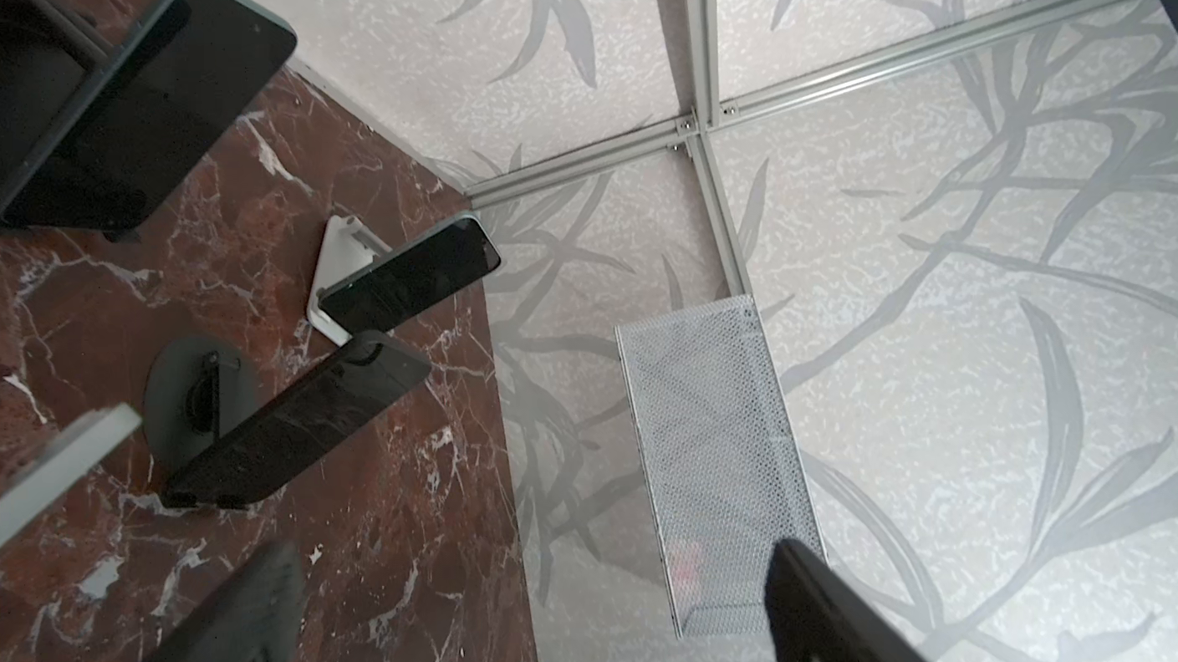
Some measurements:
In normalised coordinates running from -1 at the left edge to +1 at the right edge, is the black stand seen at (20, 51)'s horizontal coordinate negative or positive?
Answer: negative
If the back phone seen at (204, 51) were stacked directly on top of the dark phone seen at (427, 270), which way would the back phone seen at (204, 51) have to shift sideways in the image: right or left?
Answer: right
